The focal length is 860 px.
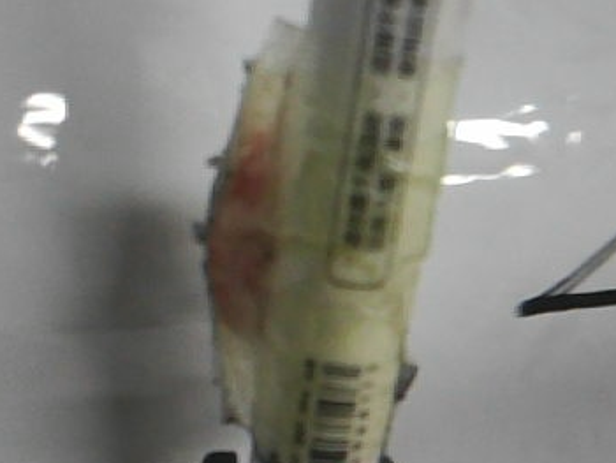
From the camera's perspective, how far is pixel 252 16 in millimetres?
124

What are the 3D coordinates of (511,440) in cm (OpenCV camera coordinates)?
(3.9, 4.0, 16.4)

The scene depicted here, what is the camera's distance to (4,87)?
111 millimetres

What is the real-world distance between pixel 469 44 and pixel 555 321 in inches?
2.17

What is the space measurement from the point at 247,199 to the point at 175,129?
1.64 inches

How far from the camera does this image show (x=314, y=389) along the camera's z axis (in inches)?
3.11

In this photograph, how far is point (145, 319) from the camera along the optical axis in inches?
4.90

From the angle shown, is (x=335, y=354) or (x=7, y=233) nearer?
(x=335, y=354)

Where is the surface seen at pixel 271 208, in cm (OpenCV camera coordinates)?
(-0.3, -0.2, 8.0)

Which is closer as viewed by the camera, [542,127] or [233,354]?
[233,354]

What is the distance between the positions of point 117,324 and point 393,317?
0.057m

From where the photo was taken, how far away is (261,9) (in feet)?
0.409

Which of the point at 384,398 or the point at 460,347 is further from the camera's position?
the point at 460,347

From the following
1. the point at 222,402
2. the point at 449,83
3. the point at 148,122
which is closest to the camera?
the point at 449,83

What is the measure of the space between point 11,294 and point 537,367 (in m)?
0.097

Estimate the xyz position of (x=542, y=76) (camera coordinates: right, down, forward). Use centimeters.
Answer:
(4.0, -2.6, 15.1)

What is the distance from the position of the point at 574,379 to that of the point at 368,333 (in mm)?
104

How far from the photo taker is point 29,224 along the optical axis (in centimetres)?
11.5

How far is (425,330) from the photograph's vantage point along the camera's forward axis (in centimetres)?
14.9

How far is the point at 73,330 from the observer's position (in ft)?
0.393

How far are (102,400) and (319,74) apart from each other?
0.233 feet

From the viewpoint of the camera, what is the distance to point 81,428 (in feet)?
0.403

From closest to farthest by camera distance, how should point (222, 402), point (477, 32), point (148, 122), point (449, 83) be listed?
point (449, 83) < point (222, 402) < point (148, 122) < point (477, 32)
